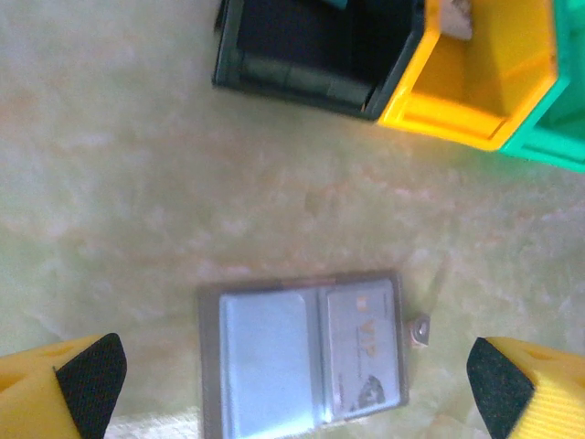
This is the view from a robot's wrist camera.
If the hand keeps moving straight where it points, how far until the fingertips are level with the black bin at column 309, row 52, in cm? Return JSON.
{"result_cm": 23.3}
